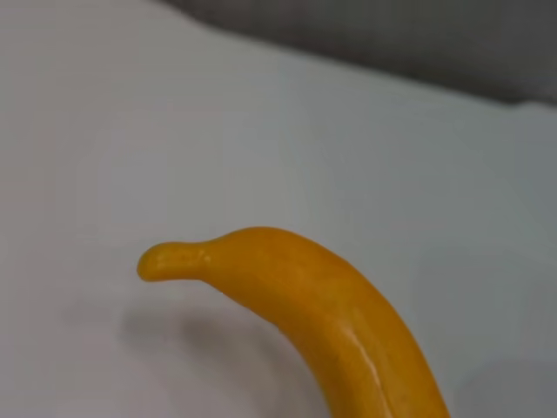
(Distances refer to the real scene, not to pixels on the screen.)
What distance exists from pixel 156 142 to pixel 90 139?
39 millimetres

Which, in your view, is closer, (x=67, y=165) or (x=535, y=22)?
(x=67, y=165)

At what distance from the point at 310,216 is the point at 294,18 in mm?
258

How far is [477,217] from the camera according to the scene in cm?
39.0

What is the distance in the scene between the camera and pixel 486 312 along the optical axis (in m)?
0.328

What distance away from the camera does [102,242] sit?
10.73 inches

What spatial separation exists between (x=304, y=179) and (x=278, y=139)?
0.040 metres

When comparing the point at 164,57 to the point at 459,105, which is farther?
the point at 459,105

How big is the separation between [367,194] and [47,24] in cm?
25.6

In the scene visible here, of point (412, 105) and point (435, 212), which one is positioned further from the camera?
point (412, 105)

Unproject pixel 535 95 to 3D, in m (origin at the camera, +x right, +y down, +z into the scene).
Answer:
(0.284, -0.125, 0.578)

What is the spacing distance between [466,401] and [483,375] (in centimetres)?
2.3

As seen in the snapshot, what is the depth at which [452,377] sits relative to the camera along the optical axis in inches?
11.30

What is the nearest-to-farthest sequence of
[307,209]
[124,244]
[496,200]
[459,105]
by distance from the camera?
[124,244], [307,209], [496,200], [459,105]

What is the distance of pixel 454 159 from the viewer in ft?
1.425

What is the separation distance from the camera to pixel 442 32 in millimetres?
524

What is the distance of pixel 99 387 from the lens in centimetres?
22.7

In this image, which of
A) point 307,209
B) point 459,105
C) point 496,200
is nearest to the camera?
point 307,209

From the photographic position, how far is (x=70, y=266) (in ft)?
0.849

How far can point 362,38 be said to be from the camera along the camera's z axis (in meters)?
0.527

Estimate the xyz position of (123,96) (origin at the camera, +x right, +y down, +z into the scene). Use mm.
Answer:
(-99, -77, 354)

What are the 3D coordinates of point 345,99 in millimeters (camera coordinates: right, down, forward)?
(61, -94, 446)

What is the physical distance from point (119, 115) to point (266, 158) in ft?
0.324
